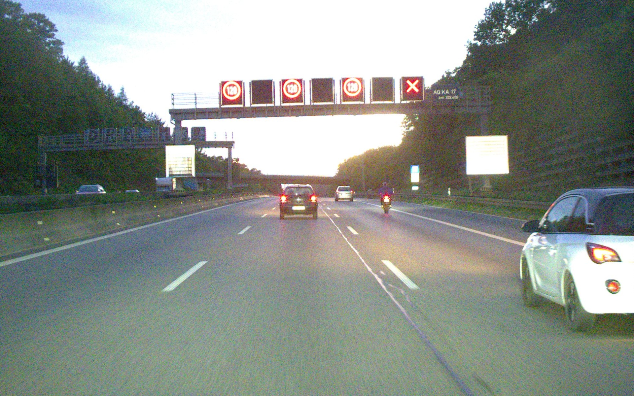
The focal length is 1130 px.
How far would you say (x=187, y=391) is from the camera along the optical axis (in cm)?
826

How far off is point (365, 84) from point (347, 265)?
51.6 metres

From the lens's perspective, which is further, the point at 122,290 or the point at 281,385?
the point at 122,290

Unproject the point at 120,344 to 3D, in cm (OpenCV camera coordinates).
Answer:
(-185, 142, 1077)

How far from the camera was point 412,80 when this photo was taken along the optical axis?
71163 millimetres

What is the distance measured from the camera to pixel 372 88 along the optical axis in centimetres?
7103

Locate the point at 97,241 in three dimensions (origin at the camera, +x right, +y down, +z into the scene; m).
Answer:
(-5.61, 1.20, 29.17)

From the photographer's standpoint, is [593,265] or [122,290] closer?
[593,265]

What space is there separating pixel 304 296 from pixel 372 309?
5.71ft

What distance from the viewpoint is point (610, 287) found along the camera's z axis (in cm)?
1008

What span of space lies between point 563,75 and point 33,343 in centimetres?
6072

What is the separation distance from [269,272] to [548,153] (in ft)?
171

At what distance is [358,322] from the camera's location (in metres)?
12.4

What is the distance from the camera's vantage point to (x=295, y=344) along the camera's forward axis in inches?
428

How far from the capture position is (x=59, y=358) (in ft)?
32.5

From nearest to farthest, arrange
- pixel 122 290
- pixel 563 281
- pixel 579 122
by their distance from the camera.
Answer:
pixel 563 281
pixel 122 290
pixel 579 122

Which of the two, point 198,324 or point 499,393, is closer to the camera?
point 499,393

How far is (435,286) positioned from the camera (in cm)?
1665

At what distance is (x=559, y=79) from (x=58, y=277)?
56329mm

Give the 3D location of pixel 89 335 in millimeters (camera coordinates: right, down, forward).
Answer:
(-2246, 1401, 11302)

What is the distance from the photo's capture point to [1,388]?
843 centimetres

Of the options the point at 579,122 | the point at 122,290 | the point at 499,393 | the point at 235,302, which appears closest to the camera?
the point at 499,393

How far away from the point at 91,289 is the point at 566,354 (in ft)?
26.8
